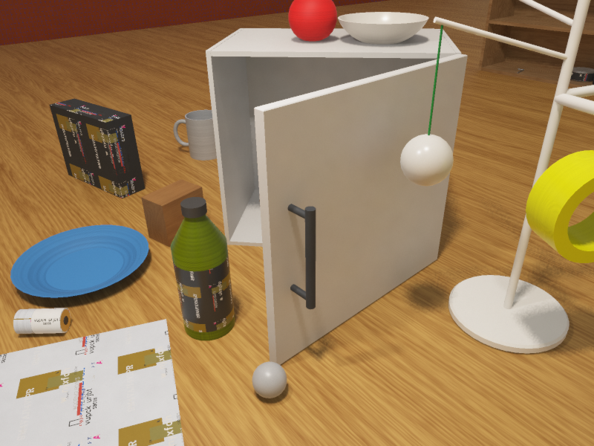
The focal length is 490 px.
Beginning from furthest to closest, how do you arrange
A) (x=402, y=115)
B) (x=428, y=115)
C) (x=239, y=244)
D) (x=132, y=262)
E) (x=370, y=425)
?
(x=239, y=244)
(x=132, y=262)
(x=428, y=115)
(x=402, y=115)
(x=370, y=425)

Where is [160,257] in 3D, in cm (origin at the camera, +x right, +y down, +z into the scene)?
(-22.9, 5.8, 81.8)

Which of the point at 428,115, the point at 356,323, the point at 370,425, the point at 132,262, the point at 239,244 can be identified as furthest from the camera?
the point at 239,244

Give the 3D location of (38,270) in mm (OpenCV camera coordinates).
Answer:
(-411, 75, 776)

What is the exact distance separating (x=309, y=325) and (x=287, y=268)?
108 millimetres

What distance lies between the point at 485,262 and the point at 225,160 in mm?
451

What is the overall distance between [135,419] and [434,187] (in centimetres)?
49.0

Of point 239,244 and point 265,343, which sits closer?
point 265,343

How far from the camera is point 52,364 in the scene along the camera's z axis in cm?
61.2

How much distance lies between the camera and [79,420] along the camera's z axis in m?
0.54

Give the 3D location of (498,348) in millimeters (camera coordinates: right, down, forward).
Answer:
(255, 158, 617)

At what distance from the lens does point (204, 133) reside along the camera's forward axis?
3.772 feet

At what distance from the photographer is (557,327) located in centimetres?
63.4

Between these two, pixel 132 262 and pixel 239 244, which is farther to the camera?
pixel 239 244

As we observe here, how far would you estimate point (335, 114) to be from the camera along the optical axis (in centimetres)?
50.5

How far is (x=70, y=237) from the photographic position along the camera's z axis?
0.84m

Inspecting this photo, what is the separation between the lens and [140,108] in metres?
1.57

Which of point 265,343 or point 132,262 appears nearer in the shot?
point 265,343

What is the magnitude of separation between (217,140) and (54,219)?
1.334 ft

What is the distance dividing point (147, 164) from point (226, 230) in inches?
17.12

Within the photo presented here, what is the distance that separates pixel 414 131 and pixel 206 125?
2.125 feet

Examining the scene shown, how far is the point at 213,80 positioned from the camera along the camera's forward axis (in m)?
0.71

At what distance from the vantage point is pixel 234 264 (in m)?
0.80
